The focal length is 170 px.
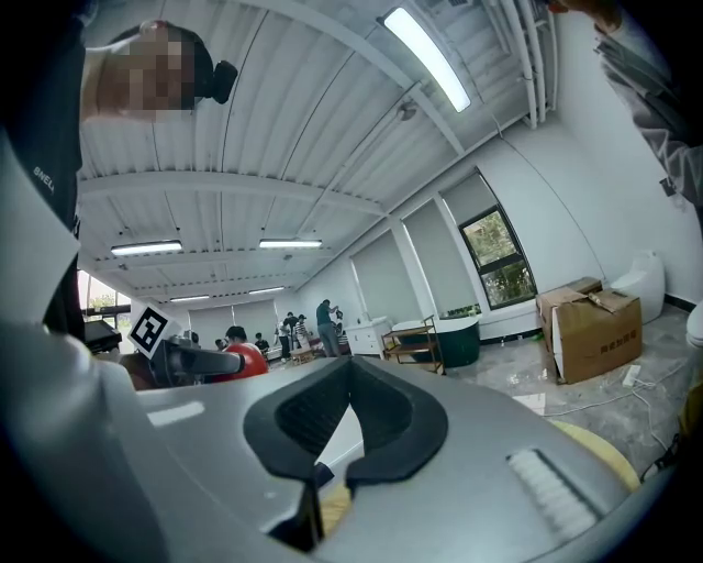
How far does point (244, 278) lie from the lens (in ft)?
14.602

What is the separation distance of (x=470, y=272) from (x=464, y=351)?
4.113 ft

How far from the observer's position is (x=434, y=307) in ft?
9.240

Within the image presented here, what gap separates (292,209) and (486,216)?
3.096m

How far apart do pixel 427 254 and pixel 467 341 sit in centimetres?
166.6

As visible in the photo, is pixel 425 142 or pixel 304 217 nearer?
pixel 425 142

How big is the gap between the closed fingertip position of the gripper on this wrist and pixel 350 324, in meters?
4.589

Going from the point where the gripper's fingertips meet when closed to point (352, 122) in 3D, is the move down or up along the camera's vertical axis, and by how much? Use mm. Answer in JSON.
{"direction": "up", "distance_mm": 1685}

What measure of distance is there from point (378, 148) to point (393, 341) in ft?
9.215

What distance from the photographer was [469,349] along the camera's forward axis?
175.3cm

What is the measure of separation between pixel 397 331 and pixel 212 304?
196.15 inches

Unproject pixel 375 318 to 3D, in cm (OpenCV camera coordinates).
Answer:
(57.1, 101.8, 397.4)

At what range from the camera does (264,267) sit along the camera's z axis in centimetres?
430.2

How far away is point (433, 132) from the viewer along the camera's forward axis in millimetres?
1646

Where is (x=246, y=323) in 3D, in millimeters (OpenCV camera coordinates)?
(-3122, 1403, 4380)

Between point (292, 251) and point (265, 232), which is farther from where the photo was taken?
point (292, 251)

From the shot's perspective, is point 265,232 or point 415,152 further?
point 265,232

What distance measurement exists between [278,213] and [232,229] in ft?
2.828

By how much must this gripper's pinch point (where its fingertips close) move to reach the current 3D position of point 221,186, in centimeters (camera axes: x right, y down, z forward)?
(-143.2, -105.0, 132.1)

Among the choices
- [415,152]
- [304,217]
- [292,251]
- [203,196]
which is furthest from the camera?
[292,251]

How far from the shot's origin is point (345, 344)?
13.726 ft

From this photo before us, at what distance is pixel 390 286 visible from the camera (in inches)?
140.00

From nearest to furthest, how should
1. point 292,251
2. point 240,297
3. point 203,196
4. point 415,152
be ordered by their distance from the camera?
point 203,196
point 415,152
point 292,251
point 240,297

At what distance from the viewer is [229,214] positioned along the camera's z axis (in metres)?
2.100

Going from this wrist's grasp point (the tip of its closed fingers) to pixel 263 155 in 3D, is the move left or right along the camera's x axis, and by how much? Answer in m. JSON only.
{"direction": "left", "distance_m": 0.971}

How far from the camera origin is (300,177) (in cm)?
197.2

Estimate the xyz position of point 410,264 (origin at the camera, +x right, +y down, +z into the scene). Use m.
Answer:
(1.124, -0.235, 3.094)
